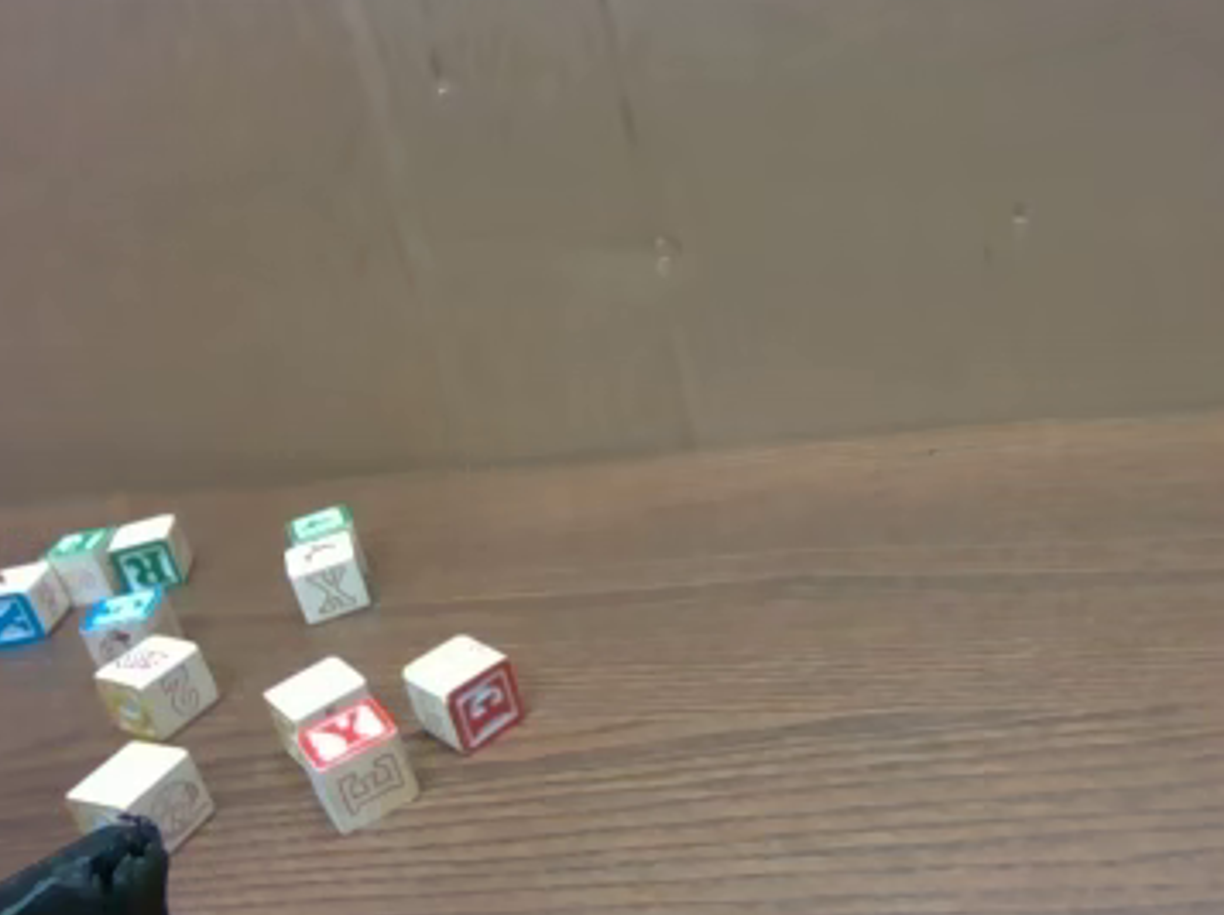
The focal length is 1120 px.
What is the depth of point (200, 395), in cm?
71.4
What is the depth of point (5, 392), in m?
0.752
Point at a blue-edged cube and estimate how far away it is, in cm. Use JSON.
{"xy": [15, 604], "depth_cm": 55.2}
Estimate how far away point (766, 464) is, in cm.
61.8
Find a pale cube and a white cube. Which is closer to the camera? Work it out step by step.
Pale cube: at (159, 687), depth ≈ 45.6 cm
White cube: at (142, 783), depth ≈ 38.5 cm
Compare the depths: 38.5 < 45.6
Closer to the camera: white cube
